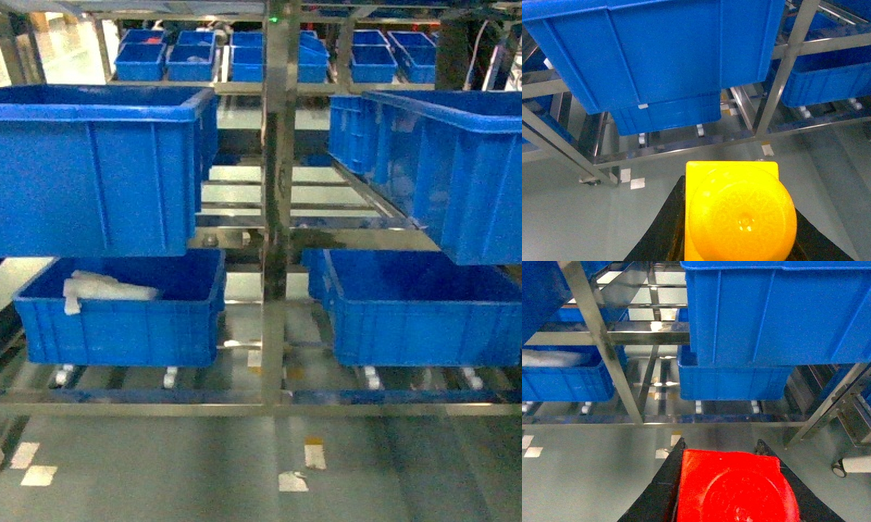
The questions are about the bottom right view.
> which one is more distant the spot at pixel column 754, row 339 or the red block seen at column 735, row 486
Farther: the spot at pixel column 754, row 339
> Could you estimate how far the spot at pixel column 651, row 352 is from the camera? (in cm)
About 111.7 centimetres from the camera.
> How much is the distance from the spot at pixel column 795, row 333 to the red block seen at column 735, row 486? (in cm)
That's roughly 32.0 centimetres.
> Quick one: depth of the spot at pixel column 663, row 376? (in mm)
Roughly 1281 millimetres.
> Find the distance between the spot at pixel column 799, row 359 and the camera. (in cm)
Roughly 36.7 centimetres from the viewpoint.
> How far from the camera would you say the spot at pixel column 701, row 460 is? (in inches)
Roughly 2.8 inches from the viewpoint.
